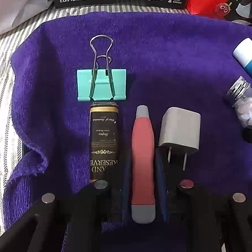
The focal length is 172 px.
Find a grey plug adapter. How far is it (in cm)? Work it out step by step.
Location: (180, 129)
Edge pixels: (159, 135), (199, 141)
Apparent span = sqrt((199 - 159)^2 + (141 - 135)^2) = 40 px
True span: about 2.9 cm
Depth = focal length * true span / apparent span = 172 * 2.9 / 40 = 12.5 cm
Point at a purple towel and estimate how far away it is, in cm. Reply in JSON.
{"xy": [173, 59], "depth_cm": 18.2}
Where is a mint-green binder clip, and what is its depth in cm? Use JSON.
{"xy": [102, 85], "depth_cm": 13.8}
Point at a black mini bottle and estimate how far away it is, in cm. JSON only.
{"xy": [104, 140], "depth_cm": 12.1}
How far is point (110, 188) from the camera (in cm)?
7.8
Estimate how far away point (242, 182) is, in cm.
12.9
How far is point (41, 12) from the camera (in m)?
0.201
